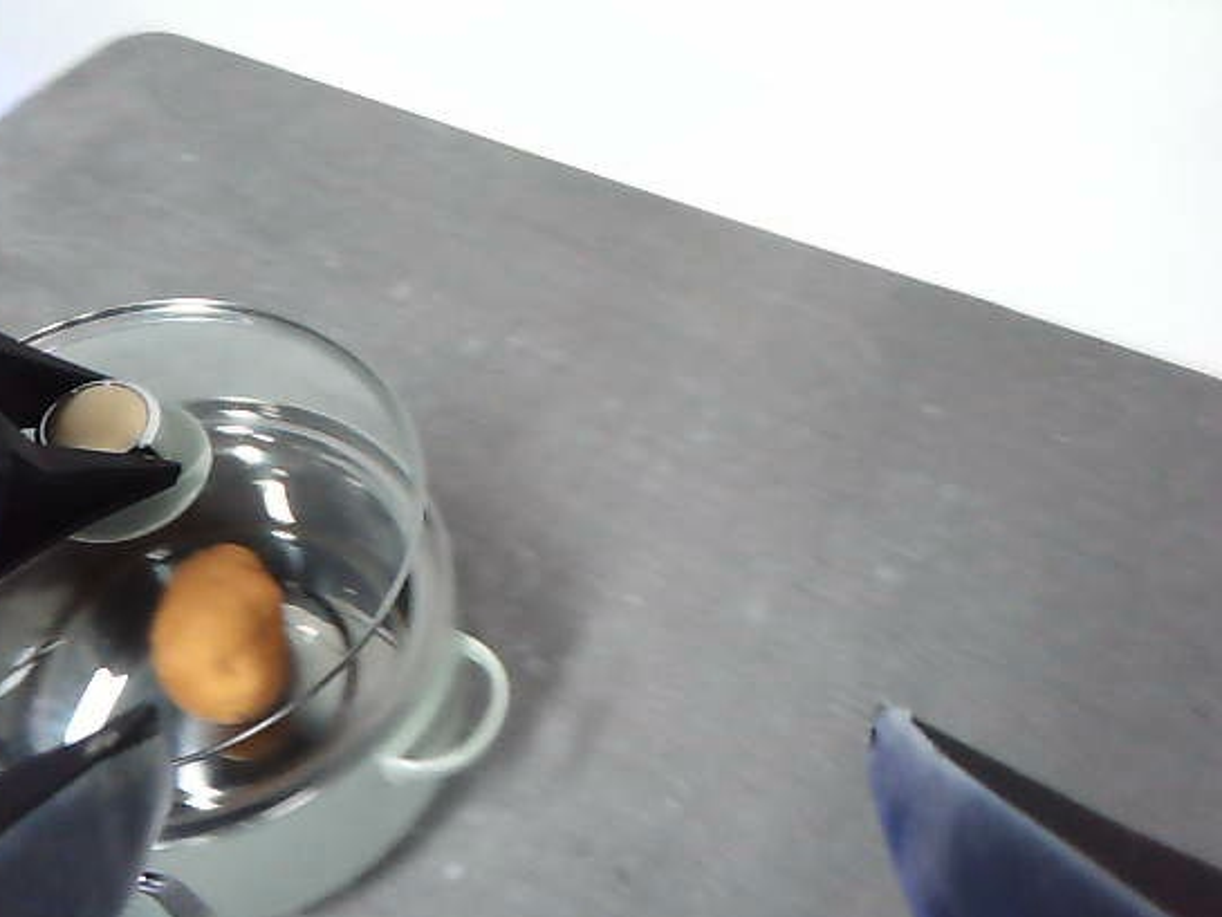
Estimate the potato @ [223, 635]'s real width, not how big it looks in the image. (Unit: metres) about 0.065 metres
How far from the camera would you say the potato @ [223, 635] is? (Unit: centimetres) about 48.4 centimetres
